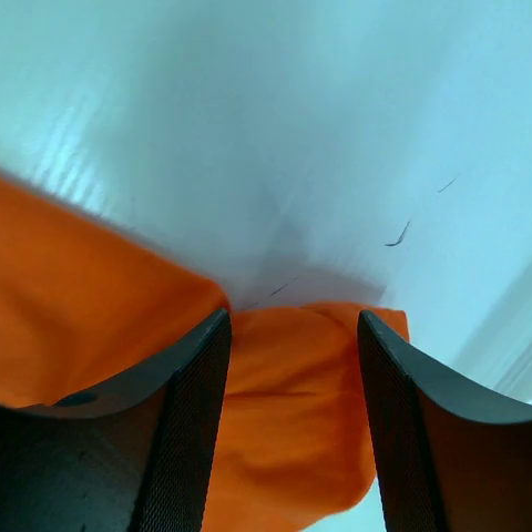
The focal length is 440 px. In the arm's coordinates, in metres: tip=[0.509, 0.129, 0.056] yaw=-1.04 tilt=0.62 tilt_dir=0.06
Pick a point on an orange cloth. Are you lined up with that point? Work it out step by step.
Orange cloth: at (55, 304)
Going straight down, the gripper lands at: (267, 282)
Gap right in the image ≈ -0.077 m
Gap up in the image ≈ 0.003 m
Image right, in the arm's axes = (cos(yaw), sin(yaw)) = (cos(-1.04), sin(-1.04)) = (0.506, -0.862)
Image up, in the arm's axes = (-sin(yaw), cos(yaw)) = (0.862, 0.506)
Move = gap right * image right + gap up * image up = -0.077 * (0.506, -0.862) + 0.003 * (0.862, 0.506) = (-0.036, 0.068) m
Goal = tip + move = (0.509, 0.129) + (-0.036, 0.068) = (0.473, 0.197) m
Distance to move = sqrt((-0.036)^2 + 0.068^2) = 0.077 m
Lined up (within 0.02 m)? 0.077 >= 0.02, so no
